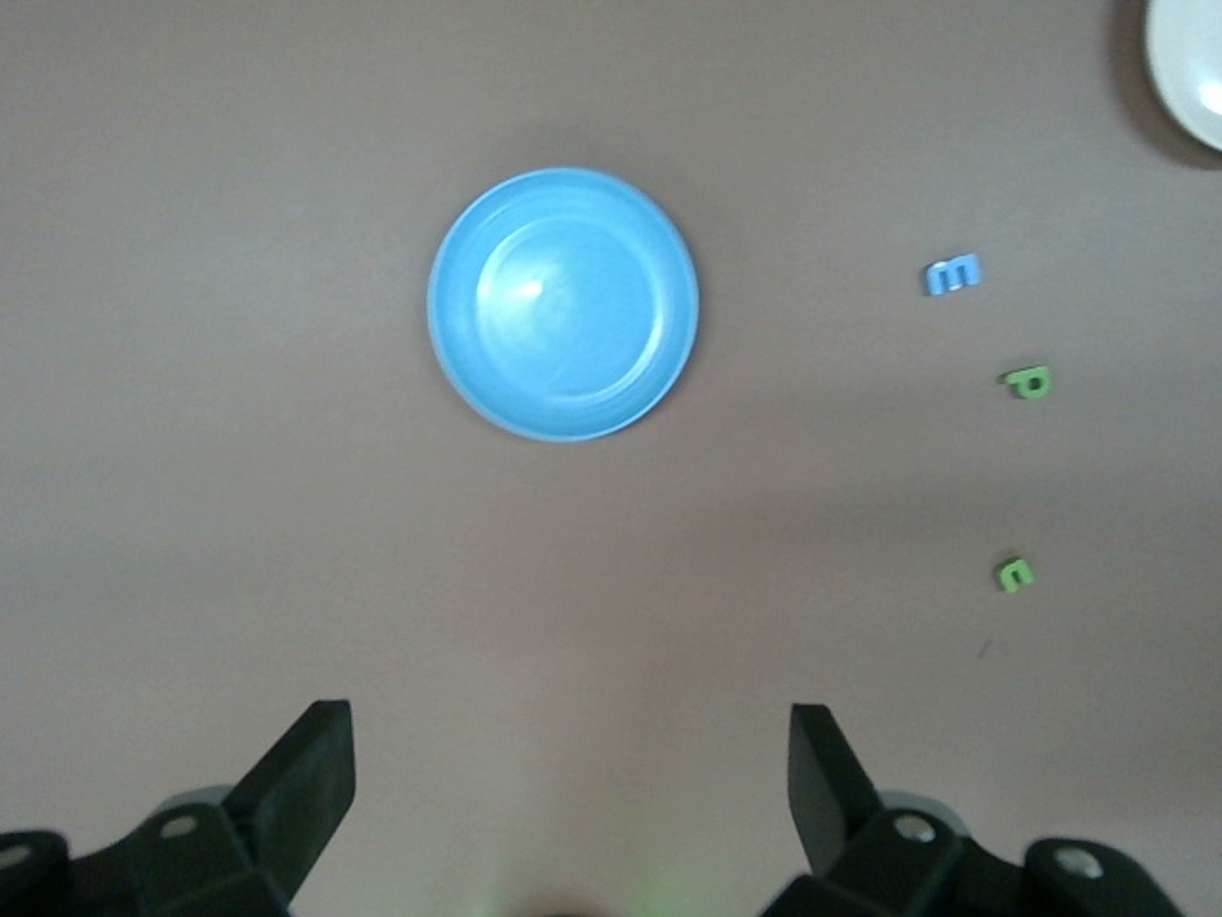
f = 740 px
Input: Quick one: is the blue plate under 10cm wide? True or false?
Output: false
